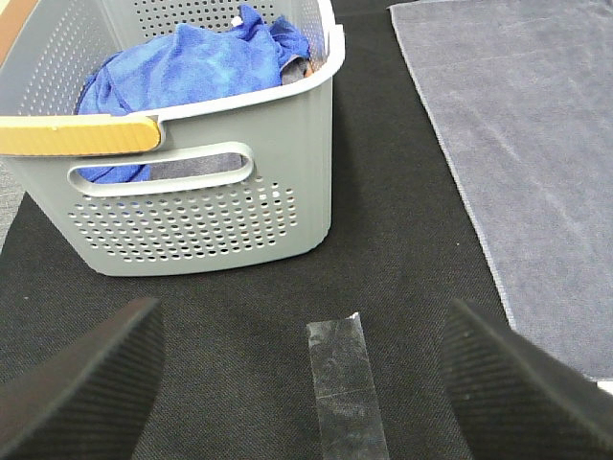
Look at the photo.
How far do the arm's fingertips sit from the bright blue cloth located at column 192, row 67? The bright blue cloth located at column 192, row 67 is 419 millimetres away.
